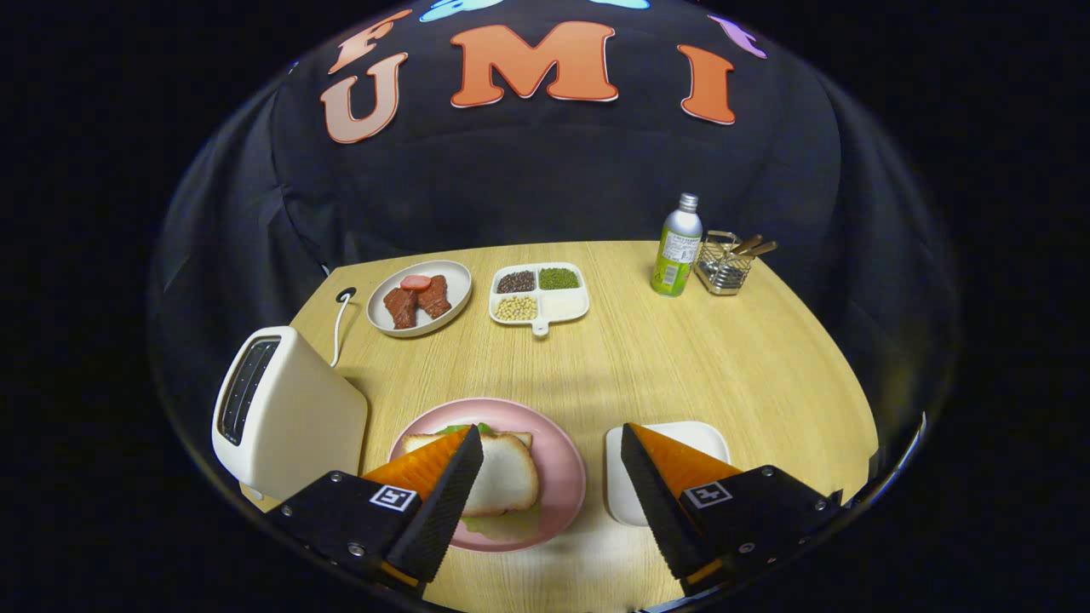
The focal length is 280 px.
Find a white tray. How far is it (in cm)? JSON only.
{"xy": [562, 303], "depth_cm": 45.2}
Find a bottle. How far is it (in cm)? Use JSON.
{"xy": [683, 231], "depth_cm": 38.0}
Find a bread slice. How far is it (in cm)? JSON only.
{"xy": [505, 488], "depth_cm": 18.5}
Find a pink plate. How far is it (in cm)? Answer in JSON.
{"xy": [513, 418], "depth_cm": 28.5}
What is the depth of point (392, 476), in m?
0.079
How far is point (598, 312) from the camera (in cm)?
45.2
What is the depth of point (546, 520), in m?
0.194
